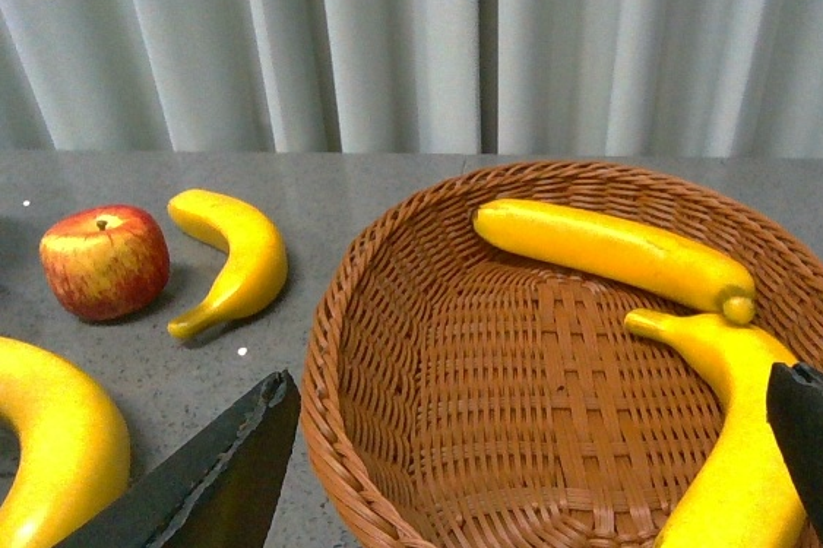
Where along the depth axis is the banana basket at pixel 505,444, counting from the camera? Roughly is fine. Reply in plain English. -> The scene depth at the banana basket at pixel 505,444 is 0.28 m.
what sideways move puts the gripper in line with the red apple at pixel 105,255? Roughly is fine. Reply in plain English. -> Lining my fingers up with the red apple at pixel 105,255 takes a sideways move of 0.23 m left.
what's the in-plane offset to the long curved yellow banana at pixel 69,427 from the tool tip's line
Roughly is fine. Reply in plain English. -> Centering the claw on the long curved yellow banana at pixel 69,427 means moving it 0.18 m left and 0.12 m down.
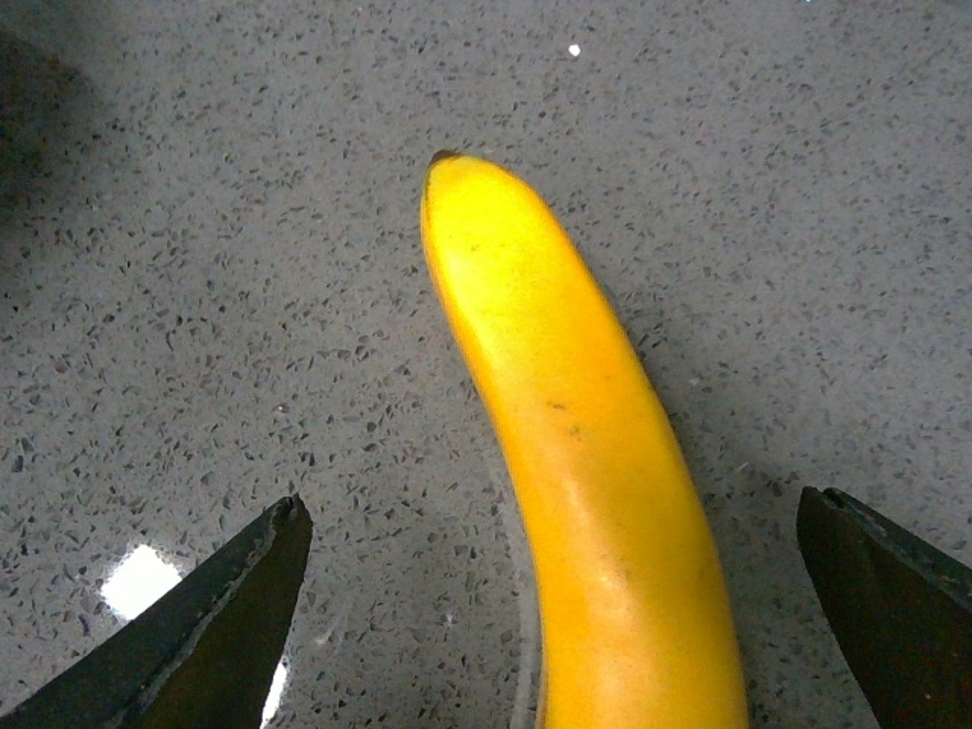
Where along the depth axis is the banana at pixel 635,618, counting from the camera? Roughly is fine. Reply in plain English. -> The scene depth at the banana at pixel 635,618 is 0.10 m.
what sideways move puts the gripper in line with the banana at pixel 635,618? Roughly is fine. Reply in plain English. -> Lining my fingers up with the banana at pixel 635,618 takes a sideways move of 0.02 m right.
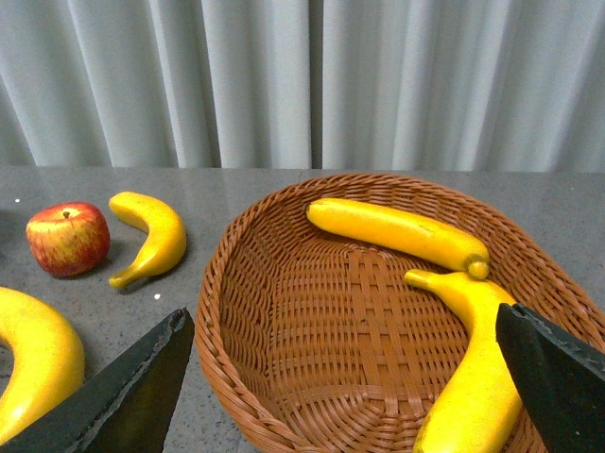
Where along the depth axis is the banana basket at pixel 326,356, counting from the camera? Roughly is fine. Reply in plain English. -> The scene depth at the banana basket at pixel 326,356 is 0.28 m.
what sideways move puts the gripper in line with the red apple at pixel 68,233? Roughly is fine. Reply in plain English. -> Lining my fingers up with the red apple at pixel 68,233 takes a sideways move of 0.23 m left.
